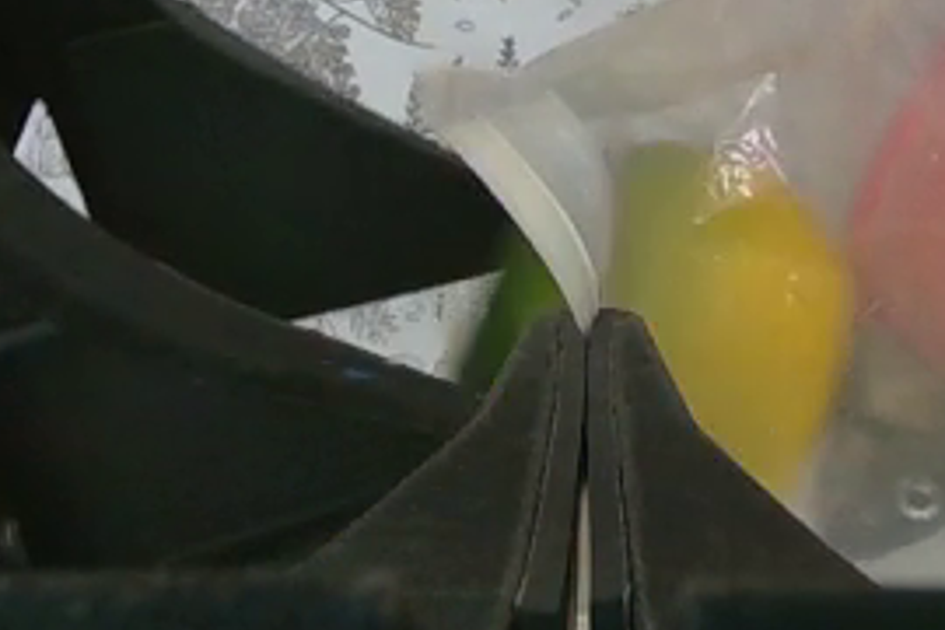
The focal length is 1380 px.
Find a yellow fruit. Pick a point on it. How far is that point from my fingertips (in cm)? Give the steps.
Where the fingertips would meet: pixel (590, 346), depth ≈ 14.9 cm
Yellow fruit: pixel (729, 267), depth ≈ 17.0 cm
Ahead = object depth − fingertip depth = 17.0 − 14.9 = 2.1 cm
Right of the fingertips ≈ 1.7 cm
Down from the fingertips ≈ -0.7 cm
Total distance = √(ahead² + right² + down²) = √(2.1² + 1.7² + (-0.7)²) = 2.8 cm
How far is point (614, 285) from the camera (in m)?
0.16
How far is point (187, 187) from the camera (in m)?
0.24
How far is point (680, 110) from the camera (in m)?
0.18
